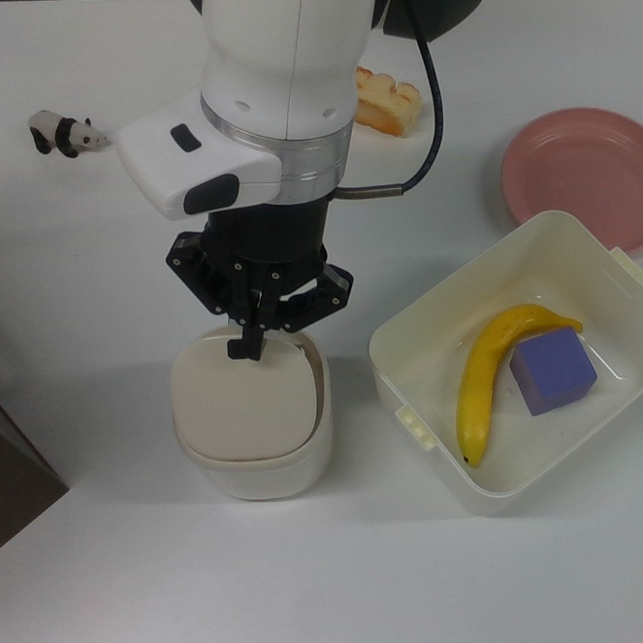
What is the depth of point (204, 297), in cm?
60.2
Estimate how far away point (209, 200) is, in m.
0.468
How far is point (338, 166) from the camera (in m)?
0.503
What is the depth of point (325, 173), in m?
0.493
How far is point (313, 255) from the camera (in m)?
0.564
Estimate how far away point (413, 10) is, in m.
0.510
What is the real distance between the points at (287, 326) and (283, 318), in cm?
0.6
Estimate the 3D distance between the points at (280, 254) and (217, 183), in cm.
8.3
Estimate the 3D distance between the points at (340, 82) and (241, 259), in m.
0.137
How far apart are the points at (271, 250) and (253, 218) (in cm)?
2.6
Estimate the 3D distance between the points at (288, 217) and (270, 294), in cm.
8.6
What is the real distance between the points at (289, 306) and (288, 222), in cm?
11.7
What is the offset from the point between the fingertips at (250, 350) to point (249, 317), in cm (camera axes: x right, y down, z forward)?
0.6, -2.5, -3.5
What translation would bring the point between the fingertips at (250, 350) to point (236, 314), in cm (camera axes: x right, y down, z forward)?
-0.2, -2.7, -4.5
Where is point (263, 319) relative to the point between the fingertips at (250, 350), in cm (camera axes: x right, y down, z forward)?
1.7, -2.4, -4.5
